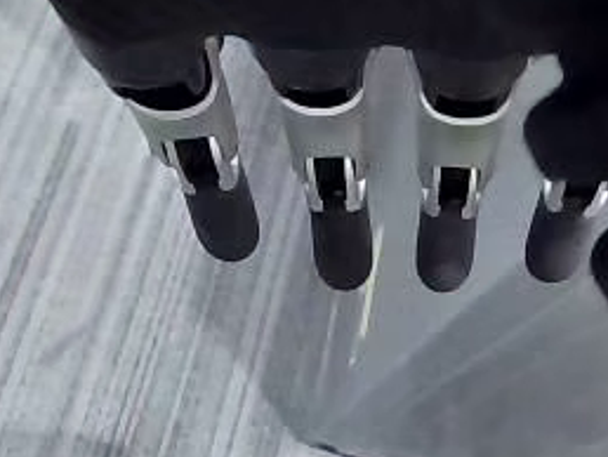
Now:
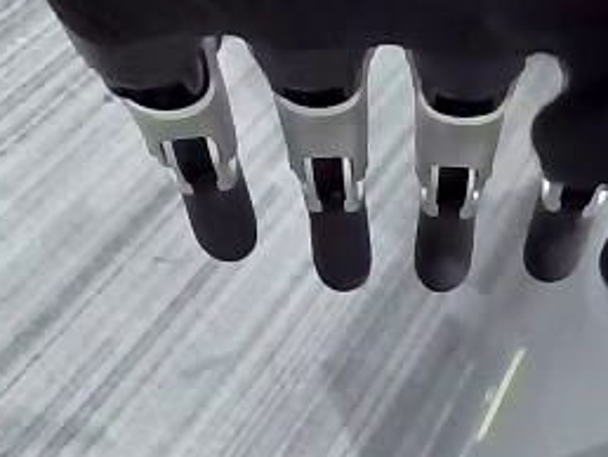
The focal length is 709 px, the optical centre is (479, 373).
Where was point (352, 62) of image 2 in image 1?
on the gripper
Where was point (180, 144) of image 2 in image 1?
on the gripper
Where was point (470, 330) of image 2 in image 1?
hidden
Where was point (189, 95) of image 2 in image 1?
on the gripper
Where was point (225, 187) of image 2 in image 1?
on the gripper
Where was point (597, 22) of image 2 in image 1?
on the gripper
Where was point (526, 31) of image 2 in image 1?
on the gripper
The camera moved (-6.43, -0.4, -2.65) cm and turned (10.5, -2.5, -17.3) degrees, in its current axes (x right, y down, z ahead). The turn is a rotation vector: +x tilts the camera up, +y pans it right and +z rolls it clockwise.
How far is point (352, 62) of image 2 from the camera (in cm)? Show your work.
In image 1: it moves with the camera, so can't triangulate
Depth ≈ 12.7 cm
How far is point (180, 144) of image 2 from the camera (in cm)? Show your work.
In image 1: it moves with the camera, so can't triangulate
Depth ≈ 14.2 cm
